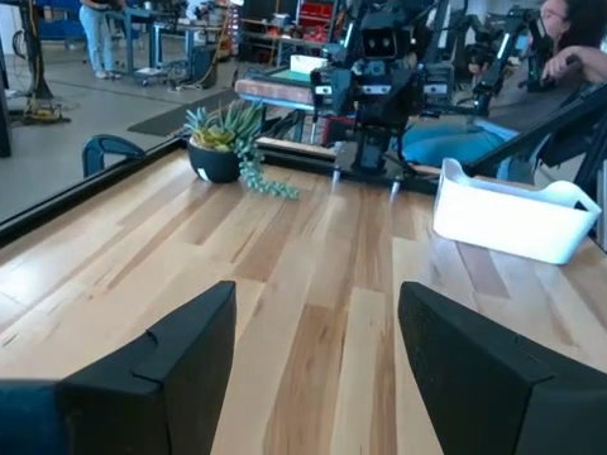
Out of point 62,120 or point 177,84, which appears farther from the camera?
point 177,84

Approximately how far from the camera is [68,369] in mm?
291

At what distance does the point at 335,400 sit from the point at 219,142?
0.44 meters

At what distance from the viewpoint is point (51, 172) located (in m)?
2.83

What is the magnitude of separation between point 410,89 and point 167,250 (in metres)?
0.36

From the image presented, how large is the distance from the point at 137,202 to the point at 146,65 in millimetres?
5675

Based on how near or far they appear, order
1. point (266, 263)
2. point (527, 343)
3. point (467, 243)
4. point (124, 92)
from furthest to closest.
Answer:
point (124, 92)
point (467, 243)
point (266, 263)
point (527, 343)

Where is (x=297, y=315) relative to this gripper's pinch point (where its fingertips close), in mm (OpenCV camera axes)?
(-12, 63, 278)

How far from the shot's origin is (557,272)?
1.777 ft

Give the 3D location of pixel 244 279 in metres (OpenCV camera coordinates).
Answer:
(-0.062, 0.055, 0.428)

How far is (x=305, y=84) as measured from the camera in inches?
76.05

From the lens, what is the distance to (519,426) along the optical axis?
0.214 feet

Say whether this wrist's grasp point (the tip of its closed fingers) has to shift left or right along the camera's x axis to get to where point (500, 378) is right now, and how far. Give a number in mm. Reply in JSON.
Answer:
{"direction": "right", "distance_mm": 27}

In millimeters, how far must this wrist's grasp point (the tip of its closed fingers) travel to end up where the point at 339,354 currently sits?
255

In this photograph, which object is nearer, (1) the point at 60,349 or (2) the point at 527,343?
(2) the point at 527,343

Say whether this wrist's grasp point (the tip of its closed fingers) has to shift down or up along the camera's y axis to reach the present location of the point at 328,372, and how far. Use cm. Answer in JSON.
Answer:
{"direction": "down", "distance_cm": 9.6}

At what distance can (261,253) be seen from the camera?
481mm

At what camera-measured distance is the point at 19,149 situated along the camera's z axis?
3.10 meters

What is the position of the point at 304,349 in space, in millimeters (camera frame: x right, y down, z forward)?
(0, 104, 348)

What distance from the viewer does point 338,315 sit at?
397 millimetres

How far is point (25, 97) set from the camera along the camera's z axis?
4.07m

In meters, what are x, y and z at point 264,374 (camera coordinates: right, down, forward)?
(-0.030, 0.115, 0.317)

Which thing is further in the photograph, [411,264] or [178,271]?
[411,264]

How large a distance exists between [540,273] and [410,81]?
0.972 ft

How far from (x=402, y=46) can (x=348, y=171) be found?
9.88 inches

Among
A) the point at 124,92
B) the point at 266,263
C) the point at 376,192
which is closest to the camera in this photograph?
the point at 266,263

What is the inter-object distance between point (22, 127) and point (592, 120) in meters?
4.25
